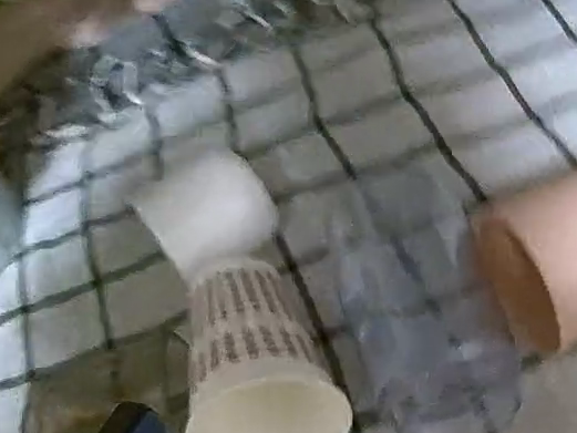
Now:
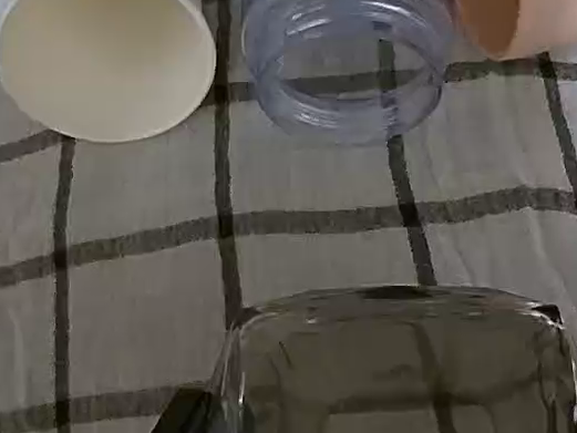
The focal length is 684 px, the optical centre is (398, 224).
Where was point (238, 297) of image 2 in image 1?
out of view
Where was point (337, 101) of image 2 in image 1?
[444, 418]
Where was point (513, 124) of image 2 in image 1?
[569, 396]
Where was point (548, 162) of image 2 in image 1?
out of view
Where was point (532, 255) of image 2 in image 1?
out of view
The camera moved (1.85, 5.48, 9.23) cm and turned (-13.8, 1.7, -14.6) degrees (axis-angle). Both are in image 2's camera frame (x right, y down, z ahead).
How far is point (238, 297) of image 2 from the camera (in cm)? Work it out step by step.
Match in image 1: out of view, so can't triangulate
Depth by eye ≈ 20.3 cm
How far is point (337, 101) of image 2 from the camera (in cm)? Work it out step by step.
Match in image 1: (444, 418)
Lens distortion: too large to triangulate
Depth by eye ≈ 22.1 cm
